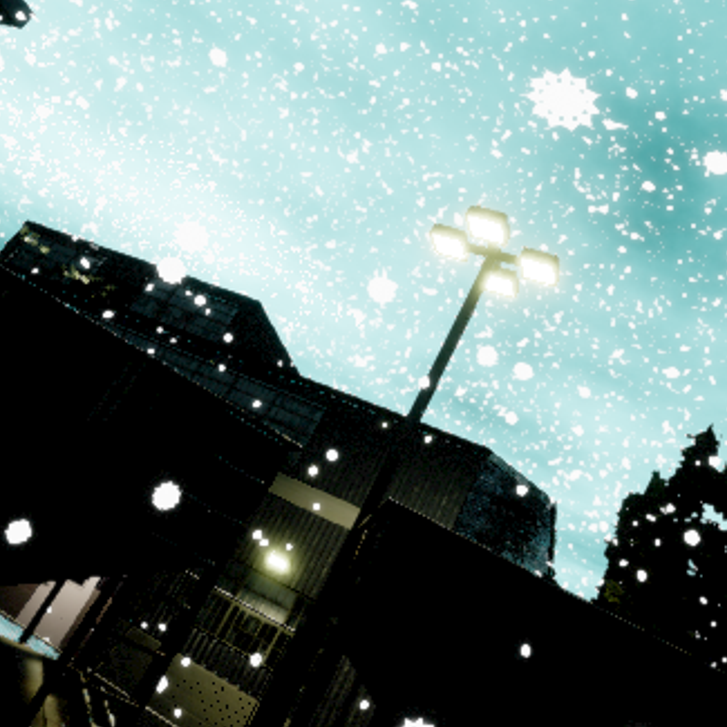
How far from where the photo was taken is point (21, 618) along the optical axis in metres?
19.7

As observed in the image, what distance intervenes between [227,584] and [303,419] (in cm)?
386

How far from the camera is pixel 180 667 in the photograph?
15935 mm

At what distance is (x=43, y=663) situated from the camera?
8.39m

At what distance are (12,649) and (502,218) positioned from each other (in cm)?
856

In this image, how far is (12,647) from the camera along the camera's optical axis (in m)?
8.04

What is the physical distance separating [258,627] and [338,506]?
9.20ft

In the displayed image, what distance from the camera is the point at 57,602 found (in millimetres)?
19661

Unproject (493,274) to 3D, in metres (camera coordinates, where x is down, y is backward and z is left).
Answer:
(-1.72, -13.29, -2.51)

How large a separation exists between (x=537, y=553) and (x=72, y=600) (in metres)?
15.9

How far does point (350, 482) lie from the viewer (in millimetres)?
16625

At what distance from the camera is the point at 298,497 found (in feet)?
55.1

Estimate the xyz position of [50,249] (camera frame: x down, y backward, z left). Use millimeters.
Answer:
(-4335, -27317, 11248)

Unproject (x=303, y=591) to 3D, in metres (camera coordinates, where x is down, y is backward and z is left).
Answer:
(4.60, -15.87, 1.12)

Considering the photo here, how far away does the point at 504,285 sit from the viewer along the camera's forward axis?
529 inches

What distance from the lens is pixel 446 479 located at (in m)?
16.0
